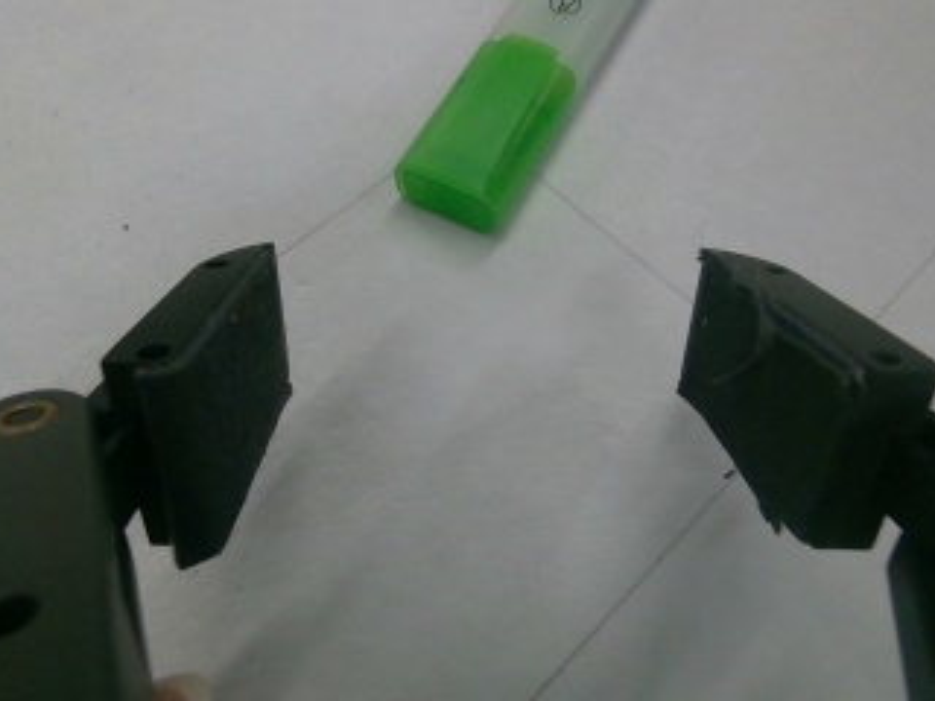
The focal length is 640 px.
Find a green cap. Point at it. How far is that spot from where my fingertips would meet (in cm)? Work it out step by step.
Where the fingertips would meet: at (472, 323), depth ≈ 10.8 cm
Green cap: at (477, 153), depth ≈ 12.9 cm
Ahead = object depth - fingertip depth = 12.9 - 10.8 = 2.1 cm
Right of the fingertips ≈ 0.2 cm
Down from the fingertips ≈ -3.6 cm
Total distance = √(ahead² + right² + down²) = √(2.1² + 0.2² + (-3.6)²) = 4.2 cm
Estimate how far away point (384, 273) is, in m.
0.133
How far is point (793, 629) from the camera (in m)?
0.103
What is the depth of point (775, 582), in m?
0.106
